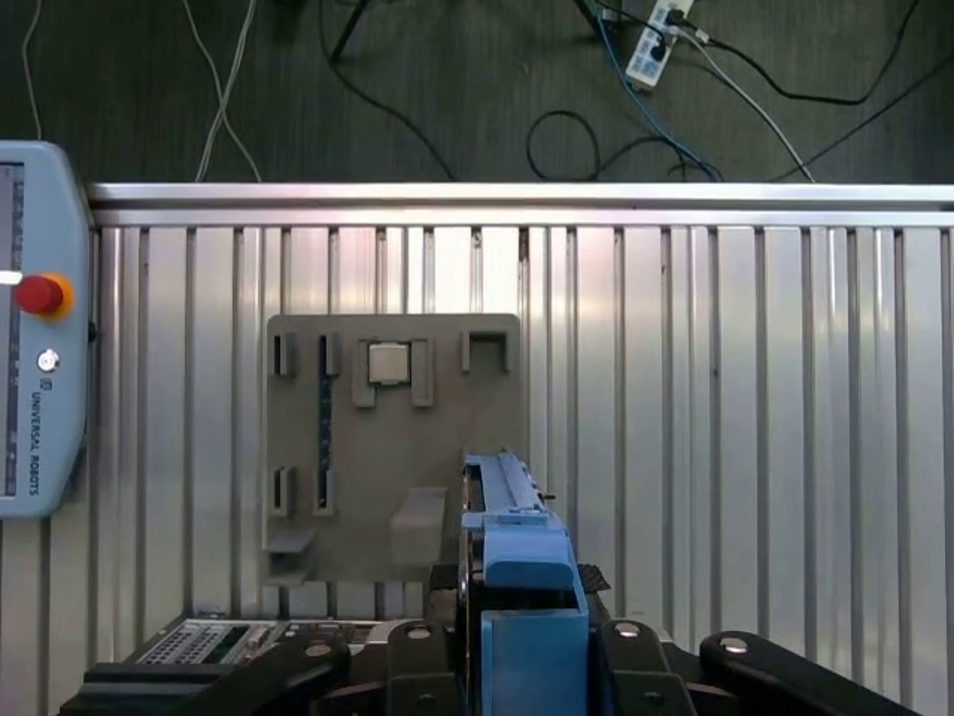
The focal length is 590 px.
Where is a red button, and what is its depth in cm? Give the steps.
Pixel: (38, 294)
Edge pixels: (38, 276), (38, 313)
Apparent span = 313 - 276 = 37 px
Actual span ≈ 2.8 cm
Distance from the camera = focal length · actual span / apparent span = 590 · 2.8 / 37 = 44.6 cm
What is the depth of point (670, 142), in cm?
134.8
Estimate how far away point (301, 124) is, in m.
1.346
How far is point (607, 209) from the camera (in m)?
0.500
